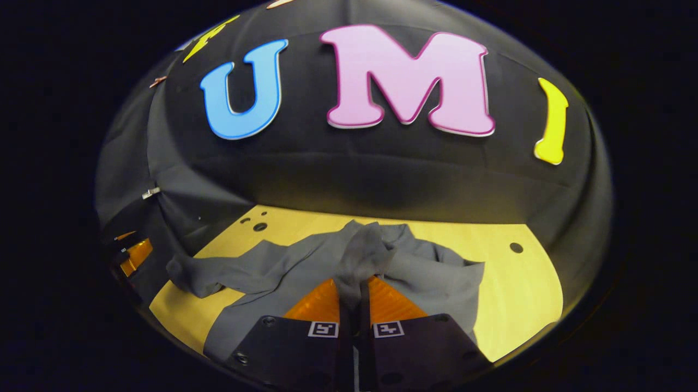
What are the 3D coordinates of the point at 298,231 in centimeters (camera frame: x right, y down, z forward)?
(-15.8, 10.7, 50.9)

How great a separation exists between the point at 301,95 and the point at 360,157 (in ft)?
0.693

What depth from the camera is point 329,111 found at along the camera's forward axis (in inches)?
12.51

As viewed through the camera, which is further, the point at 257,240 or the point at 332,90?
the point at 257,240

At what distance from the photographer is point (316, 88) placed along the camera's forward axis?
11.12 inches

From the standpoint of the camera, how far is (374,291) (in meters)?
0.103

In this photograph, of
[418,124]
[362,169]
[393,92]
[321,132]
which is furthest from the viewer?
[362,169]

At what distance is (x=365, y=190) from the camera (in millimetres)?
467

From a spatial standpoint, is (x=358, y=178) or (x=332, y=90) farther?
(x=358, y=178)

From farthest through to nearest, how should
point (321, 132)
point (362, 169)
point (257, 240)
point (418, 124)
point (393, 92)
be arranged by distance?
point (257, 240), point (362, 169), point (321, 132), point (418, 124), point (393, 92)

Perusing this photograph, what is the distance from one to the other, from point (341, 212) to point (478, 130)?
47.2 cm

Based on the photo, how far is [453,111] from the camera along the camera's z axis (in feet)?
0.872

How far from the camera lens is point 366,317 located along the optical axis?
0.238 ft

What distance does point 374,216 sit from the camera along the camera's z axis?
0.545 meters

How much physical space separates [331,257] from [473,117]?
0.492 meters

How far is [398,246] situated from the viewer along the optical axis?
412mm

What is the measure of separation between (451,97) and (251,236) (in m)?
0.674

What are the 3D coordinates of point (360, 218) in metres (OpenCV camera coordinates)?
(0.033, 0.063, 0.558)

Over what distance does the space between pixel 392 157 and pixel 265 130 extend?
317 mm

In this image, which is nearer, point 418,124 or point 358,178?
point 418,124

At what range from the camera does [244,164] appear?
46.1 cm

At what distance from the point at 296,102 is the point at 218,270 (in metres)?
0.498

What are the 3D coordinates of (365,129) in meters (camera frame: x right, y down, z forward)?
(0.032, -0.169, 0.338)
